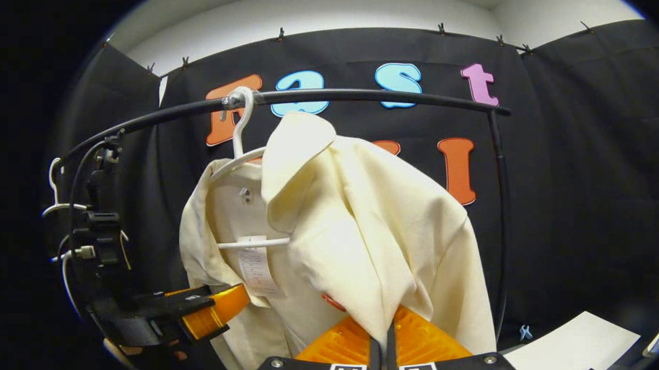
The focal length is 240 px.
So how far is the curved rail seen at <348, 97> from the jacket seen at <363, 234>?
a: 10.3 cm b: 44.3 cm c: 21.4 cm d: 5.0 cm

c

What distance is the surface at <447, 349> from the camera at?
a: 4.1 cm b: 6.4 cm

b

I'd like to know which is nearer the camera: the curved rail seen at <348, 97> or the jacket seen at <363, 234>.
a: the jacket b: the curved rail

a

Which would the camera see as farther away: the surface at <402, 86> or the surface at <347, 244>?
a: the surface at <402, 86> b: the surface at <347, 244>

a

Estimate depth: the surface at <387, 104>.
a: 127.2 cm b: 84.4 cm

b

what is distance of the surface at <252, 230> to the camera
a: 24.0 cm b: 16.3 cm

a

